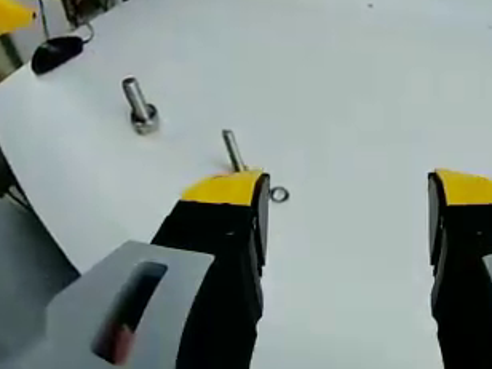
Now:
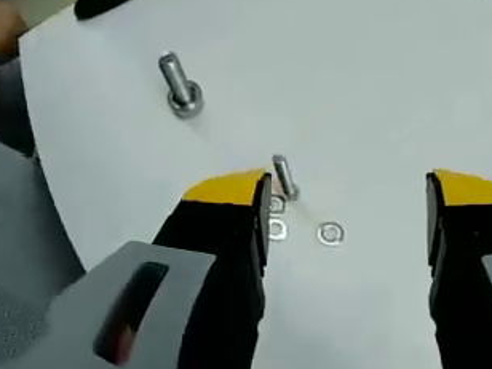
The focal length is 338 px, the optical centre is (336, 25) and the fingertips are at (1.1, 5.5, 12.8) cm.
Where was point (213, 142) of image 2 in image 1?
[176, 152]
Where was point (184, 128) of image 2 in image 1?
[147, 142]
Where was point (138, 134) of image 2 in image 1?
[109, 153]
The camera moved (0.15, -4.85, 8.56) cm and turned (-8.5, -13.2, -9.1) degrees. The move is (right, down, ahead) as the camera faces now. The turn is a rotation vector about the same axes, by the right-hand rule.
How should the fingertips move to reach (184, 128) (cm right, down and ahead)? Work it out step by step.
Match in image 1: (147, 142)
Lens distortion: large, but it has little effect on this depth
With the camera's turn undone = (147, 142) rotated by (8.5, 13.2, 9.1) degrees = (233, 59)
Disparity in y = 59 − 128 = -69 px
Pixels from centre = 59 − 25 = 34 px
Depth = (focal length × move down − pixels from centre × move ahead) / disparity = (338 × (-4.85) − 34 × 8.56) / (-69) = (-1639.3 − 291.04) / (-69) = -1930.34 / (-69) = 28.0 cm
Right of the camera ≈ -14.1 cm
Down from the camera ≈ 9.6 cm
From the fingertips = (right, down, depth) − fingertips = (-14.1, 9.6, 28.0) − (1.1, 5.5, 12.8) = (-15.2, 4.1, 15.2) cm
Between the fingers? no
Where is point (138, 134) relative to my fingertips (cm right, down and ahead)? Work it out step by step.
Match in image 1: (109, 153)
Lens distortion: large, but it has little effect on this depth
With the camera's turn undone = (109, 153) rotated by (8.5, 13.2, 9.1) degrees = (203, 61)
Disparity in y = 61 − 134 = -73 px
Pixels from centre = 61 − 25 = 36 px
Depth = (focal length × move down − pixels from centre × move ahead) / disparity = (338 × (-4.85) − 36 × 8.56) / (-73) = (-1639.3 − 308.16) / (-73) = -1947.46 / (-73) = 26.7 cm
Right of the camera ≈ -18.8 cm
Down from the camera ≈ 10.4 cm
From the fingertips = (right, down, depth) − fingertips = (-18.8, 10.4, 26.7) − (1.1, 5.5, 12.8) = (-19.9, 4.9, 13.9) cm
Between the fingers? no
